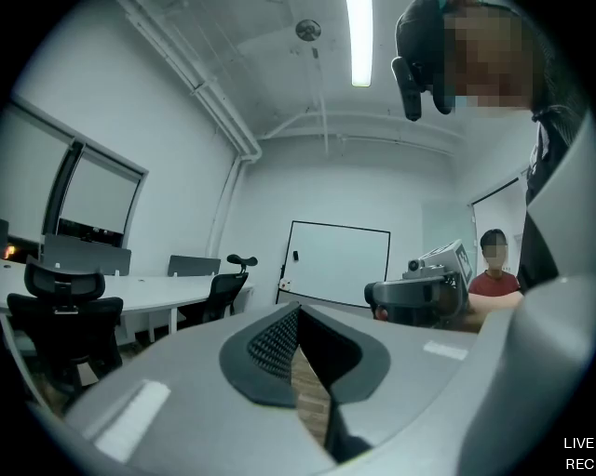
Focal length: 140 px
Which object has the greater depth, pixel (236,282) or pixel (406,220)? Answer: It's pixel (406,220).
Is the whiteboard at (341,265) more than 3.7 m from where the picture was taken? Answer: nope
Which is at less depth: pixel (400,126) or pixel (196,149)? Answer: Pixel (196,149), I think.
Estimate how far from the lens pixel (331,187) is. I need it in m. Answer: The depth is 2.03 m.
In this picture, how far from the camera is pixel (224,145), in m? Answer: About 1.83 m.
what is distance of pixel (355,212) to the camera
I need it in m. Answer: Somewhere near 1.88 m.
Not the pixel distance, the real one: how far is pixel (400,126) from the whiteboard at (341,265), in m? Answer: 2.49 m or so.
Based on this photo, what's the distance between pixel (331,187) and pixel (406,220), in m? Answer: About 1.20 m apart.
